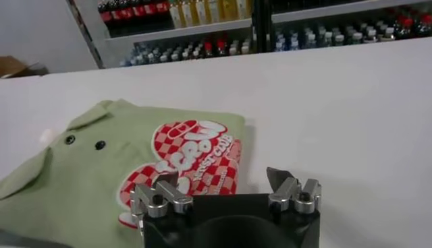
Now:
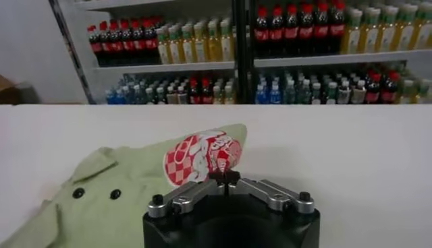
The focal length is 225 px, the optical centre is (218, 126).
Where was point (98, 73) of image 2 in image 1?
[110, 45]
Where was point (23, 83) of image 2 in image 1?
[36, 65]
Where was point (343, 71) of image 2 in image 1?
[368, 21]
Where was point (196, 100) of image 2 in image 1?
hidden
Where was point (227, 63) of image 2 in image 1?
[244, 21]
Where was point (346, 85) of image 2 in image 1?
[372, 35]
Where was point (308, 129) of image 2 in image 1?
[351, 68]
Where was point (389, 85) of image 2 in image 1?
[421, 29]
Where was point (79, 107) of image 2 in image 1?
[106, 70]
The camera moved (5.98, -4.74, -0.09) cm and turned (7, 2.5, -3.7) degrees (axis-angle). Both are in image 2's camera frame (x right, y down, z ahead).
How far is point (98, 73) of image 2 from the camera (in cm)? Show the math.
In image 1: (110, 45)
Lens distortion: small
Corrected for the turn = (110, 45) rotated by (-7, -2.5, 3.7) degrees = (107, 67)
Disparity in x = 107 - 98 = 9 px, too small to triangulate
Estimated depth ≈ 140.2 cm
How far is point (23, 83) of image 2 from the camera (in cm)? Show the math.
In image 1: (36, 65)
Lens distortion: small
Corrected for the turn = (36, 65) rotated by (-7, -2.5, 3.7) degrees = (28, 80)
Disparity in x = 28 - 23 = 5 px, too small to triangulate
Estimated depth ≈ 235.6 cm
